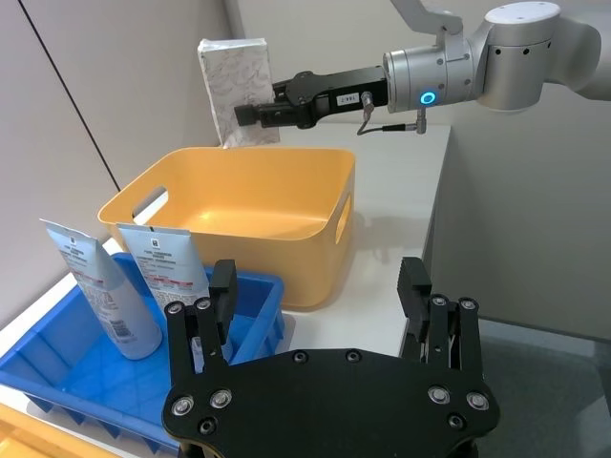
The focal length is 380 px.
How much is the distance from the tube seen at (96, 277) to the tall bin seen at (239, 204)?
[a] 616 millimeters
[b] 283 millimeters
b
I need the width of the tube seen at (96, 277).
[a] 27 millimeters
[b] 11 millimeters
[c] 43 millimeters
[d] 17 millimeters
c
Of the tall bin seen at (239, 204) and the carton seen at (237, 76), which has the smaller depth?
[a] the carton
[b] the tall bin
a
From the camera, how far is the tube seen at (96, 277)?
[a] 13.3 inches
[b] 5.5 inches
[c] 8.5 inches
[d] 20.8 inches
a
